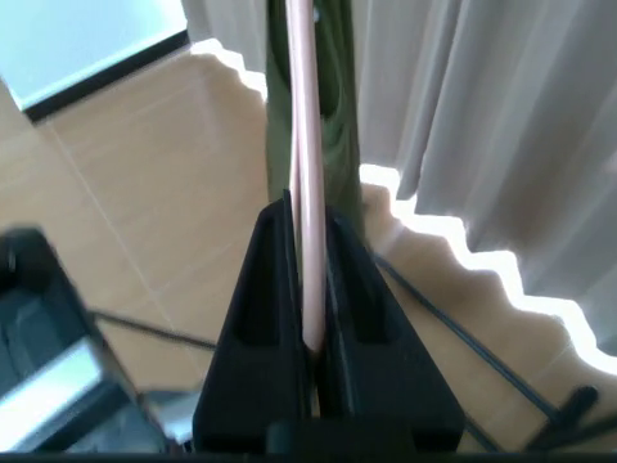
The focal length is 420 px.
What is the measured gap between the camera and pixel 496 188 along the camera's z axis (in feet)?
3.060

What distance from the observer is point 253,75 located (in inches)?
60.88

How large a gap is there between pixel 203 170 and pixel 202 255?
1.098 ft

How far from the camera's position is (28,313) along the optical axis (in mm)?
446

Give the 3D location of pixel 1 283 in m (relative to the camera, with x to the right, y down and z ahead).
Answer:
(-0.353, 0.060, 0.452)

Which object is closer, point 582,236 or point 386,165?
point 582,236

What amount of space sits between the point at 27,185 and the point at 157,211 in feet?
1.985

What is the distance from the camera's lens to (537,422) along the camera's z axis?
0.936m

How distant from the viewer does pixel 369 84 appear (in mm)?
992

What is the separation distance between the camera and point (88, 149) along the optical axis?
1595mm

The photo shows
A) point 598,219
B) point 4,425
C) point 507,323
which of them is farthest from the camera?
point 507,323

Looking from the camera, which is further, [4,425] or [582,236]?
[582,236]

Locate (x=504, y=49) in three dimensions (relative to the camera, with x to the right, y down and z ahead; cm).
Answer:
(33.1, -30.8, 73.9)

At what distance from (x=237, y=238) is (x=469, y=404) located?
2.488ft

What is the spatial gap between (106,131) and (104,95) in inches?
8.97

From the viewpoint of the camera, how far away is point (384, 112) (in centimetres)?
103.2

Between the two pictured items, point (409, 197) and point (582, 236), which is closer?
point (582, 236)

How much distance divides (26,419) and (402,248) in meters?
0.948

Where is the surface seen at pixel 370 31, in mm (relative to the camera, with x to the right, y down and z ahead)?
(130, -417, 889)

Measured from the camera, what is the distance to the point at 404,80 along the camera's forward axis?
93.3 cm

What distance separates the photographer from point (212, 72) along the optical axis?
1.719m

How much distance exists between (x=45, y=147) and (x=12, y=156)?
0.153 meters

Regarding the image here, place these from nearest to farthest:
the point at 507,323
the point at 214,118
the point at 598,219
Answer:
the point at 598,219, the point at 507,323, the point at 214,118
